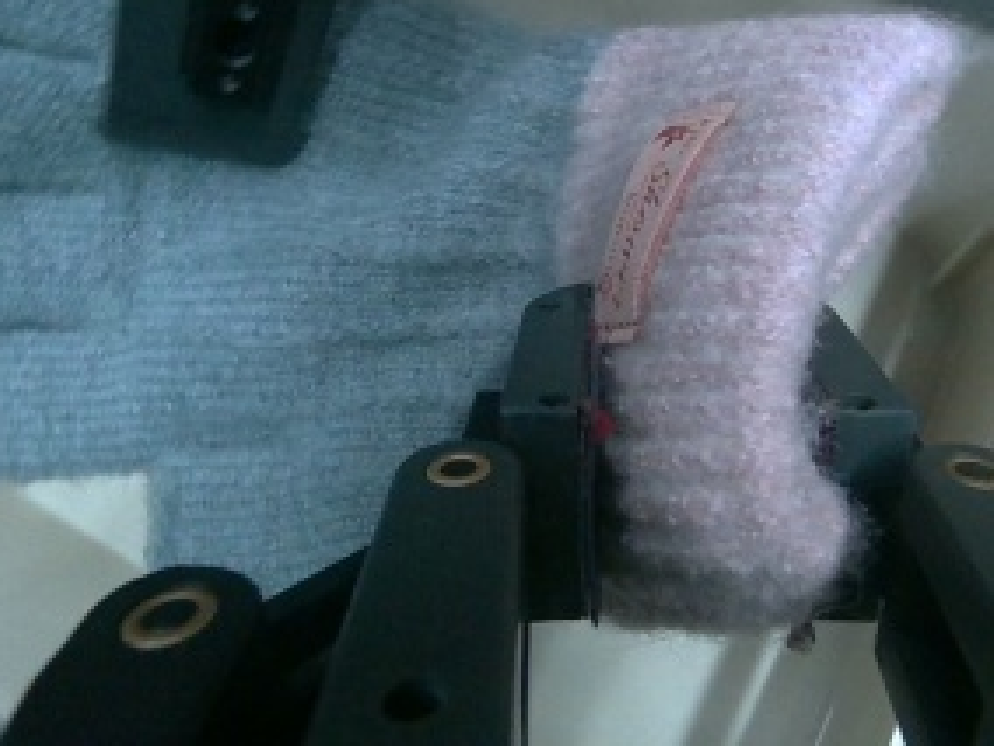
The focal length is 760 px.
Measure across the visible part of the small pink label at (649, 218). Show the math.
Real size ≈ 3.4 cm
Edges: (599, 339), (696, 106)
Size in pixels = sqrt((696 - 599)^2 + (339 - 106)^2) = 252 px
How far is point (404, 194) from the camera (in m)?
0.119
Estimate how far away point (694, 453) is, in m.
0.079
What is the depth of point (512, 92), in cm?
12.7
